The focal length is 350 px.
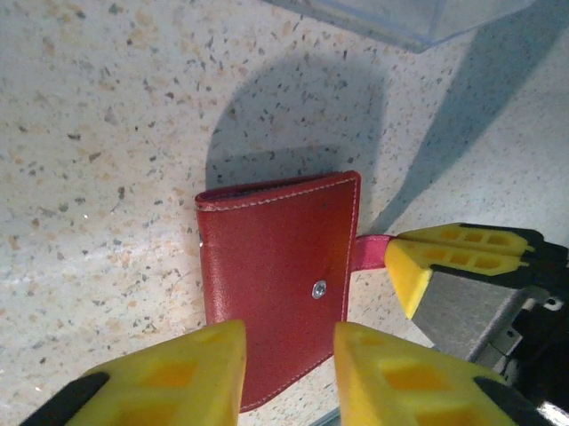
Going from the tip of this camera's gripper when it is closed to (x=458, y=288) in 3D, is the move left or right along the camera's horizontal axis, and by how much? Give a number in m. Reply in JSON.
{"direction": "right", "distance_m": 0.076}

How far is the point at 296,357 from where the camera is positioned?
162mm

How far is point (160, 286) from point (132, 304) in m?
0.012

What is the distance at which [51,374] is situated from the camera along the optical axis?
12.2 cm

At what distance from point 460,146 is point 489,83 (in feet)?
0.138

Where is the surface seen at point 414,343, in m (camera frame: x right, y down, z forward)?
(0.029, 0.029, 0.076)

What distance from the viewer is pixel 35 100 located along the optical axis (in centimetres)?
9.2

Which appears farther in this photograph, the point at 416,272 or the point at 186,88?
the point at 416,272

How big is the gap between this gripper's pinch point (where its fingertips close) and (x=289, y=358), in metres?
0.074

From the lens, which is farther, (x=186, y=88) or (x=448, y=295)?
(x=448, y=295)

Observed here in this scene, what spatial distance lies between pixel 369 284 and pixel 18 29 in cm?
20.2

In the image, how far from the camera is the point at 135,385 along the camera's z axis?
61 millimetres

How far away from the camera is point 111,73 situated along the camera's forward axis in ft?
0.329

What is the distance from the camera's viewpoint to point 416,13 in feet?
0.520

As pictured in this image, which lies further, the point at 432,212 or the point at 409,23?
the point at 432,212

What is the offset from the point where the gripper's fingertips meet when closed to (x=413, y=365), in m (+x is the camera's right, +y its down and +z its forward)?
(0.025, -0.003, -0.023)

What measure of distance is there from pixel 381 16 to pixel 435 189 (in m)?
0.118

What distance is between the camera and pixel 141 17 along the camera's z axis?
9.9cm

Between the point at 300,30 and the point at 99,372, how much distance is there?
4.92 inches

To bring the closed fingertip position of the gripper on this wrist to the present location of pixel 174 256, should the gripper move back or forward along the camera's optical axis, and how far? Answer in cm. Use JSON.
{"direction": "forward", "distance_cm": 4.0}

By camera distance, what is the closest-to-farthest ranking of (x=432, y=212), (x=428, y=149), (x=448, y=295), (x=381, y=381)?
(x=381, y=381), (x=448, y=295), (x=428, y=149), (x=432, y=212)

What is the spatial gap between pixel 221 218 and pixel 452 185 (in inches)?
7.06

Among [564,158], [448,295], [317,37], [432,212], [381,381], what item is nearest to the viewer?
[381,381]

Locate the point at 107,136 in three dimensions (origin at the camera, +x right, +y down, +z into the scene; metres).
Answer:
(-0.054, -0.023, 0.106)

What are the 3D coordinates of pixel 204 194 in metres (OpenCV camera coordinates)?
(-0.029, -0.006, 0.127)

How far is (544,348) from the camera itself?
14.2 cm

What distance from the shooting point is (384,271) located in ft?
0.736
